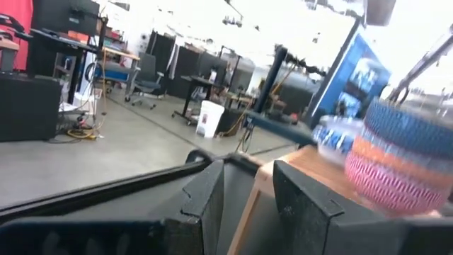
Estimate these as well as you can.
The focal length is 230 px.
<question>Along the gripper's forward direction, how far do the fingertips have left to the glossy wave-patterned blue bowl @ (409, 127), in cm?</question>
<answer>about 14.7 cm</answer>
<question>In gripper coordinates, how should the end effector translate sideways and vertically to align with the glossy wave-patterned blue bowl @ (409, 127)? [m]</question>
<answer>right 0.194 m, down 0.030 m</answer>
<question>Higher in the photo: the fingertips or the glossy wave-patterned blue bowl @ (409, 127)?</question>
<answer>the glossy wave-patterned blue bowl @ (409, 127)</answer>
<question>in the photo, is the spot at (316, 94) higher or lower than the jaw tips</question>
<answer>higher</answer>
